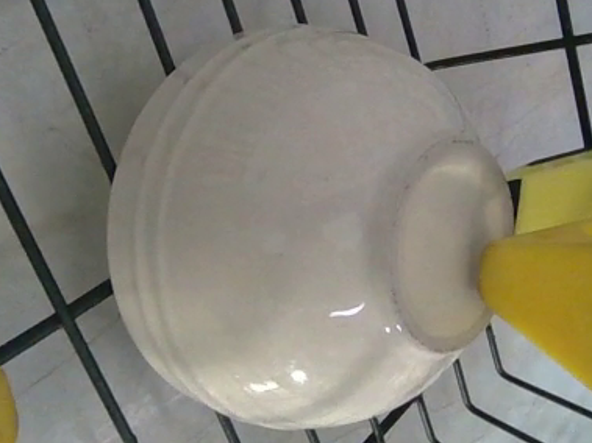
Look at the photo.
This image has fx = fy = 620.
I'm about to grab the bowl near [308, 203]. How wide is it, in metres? About 0.088 metres across.
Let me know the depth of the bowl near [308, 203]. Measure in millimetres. Around 121 millimetres.
